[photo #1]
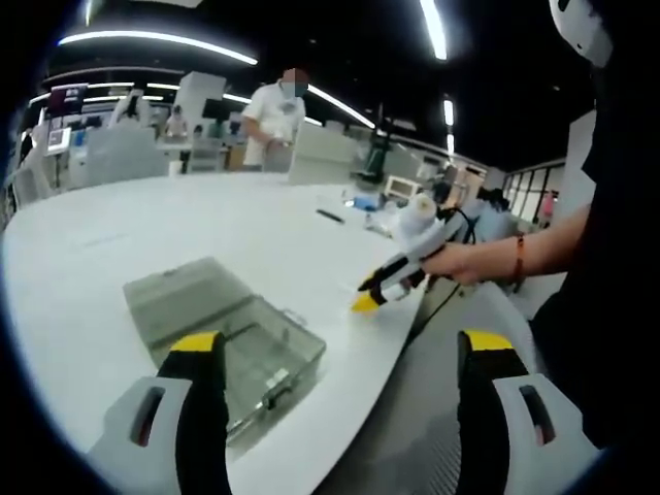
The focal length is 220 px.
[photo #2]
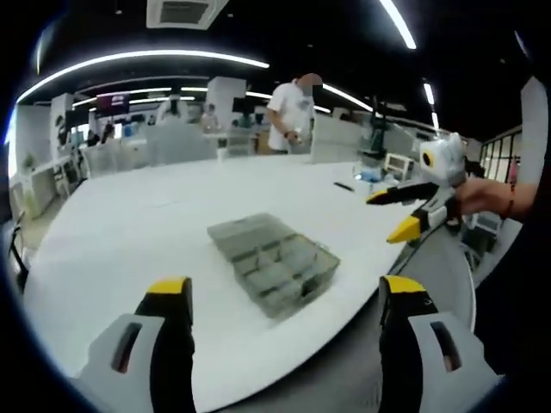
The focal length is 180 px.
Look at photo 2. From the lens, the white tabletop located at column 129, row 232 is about 360 millimeters away.
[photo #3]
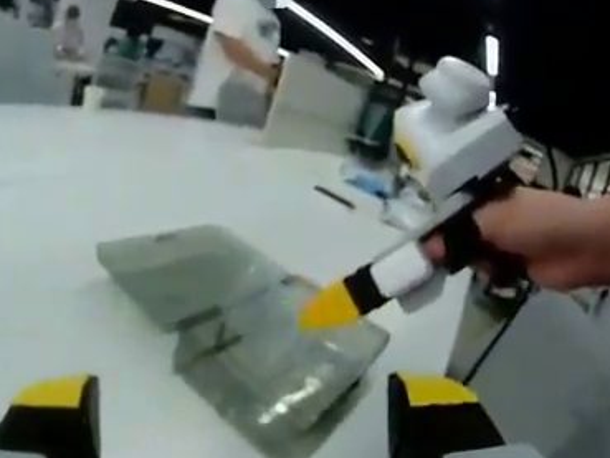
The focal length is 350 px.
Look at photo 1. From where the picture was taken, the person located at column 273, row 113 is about 1351 millimeters away.
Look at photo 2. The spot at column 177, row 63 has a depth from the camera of 2995 millimeters.
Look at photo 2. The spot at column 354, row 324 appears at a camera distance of 237 millimeters.
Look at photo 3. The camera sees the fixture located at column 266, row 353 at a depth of 275 millimeters.
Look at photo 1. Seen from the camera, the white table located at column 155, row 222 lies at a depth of 420 millimeters.
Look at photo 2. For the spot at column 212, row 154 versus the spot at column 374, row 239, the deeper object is the spot at column 212, row 154.
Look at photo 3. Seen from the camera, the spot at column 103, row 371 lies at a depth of 210 millimeters.
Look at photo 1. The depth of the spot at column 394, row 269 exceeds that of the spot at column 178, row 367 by 305 millimeters.
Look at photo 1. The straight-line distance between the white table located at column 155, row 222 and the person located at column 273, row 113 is 1270 millimeters.
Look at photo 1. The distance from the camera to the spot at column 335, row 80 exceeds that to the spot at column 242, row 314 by 3640 millimeters.
